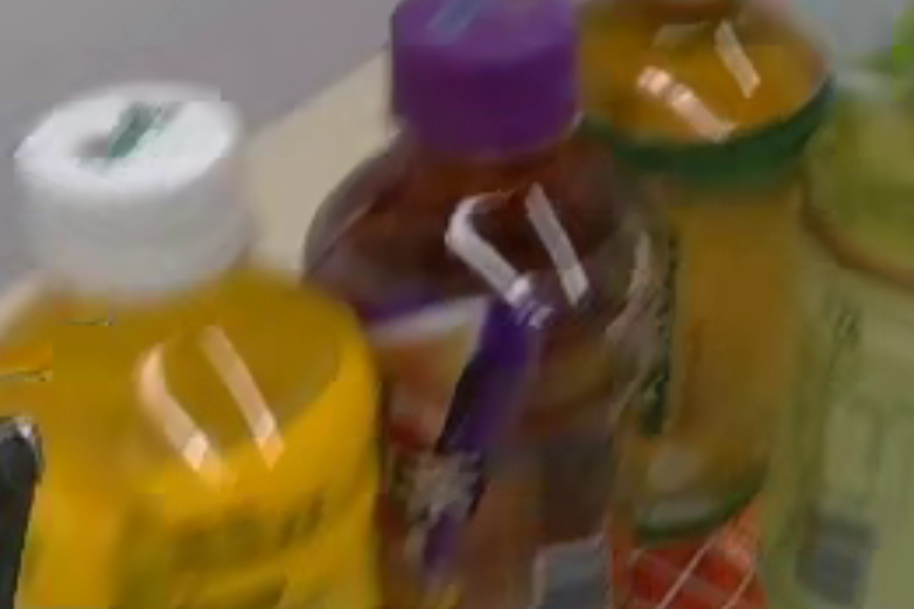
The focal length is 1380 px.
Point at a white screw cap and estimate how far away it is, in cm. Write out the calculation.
Pixel: (127, 176)
Edges: (23, 203), (242, 177)
Apparent size = √((242 − 23)² + (203 − 177)²) = 221 px
Actual size ≈ 3.0 cm
Distance from the camera = focal length × actual size / apparent size = 1380 × 3.0 / 221 = 18.7 cm
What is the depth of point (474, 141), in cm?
21.6
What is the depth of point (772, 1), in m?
0.27
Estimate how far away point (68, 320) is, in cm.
19.5
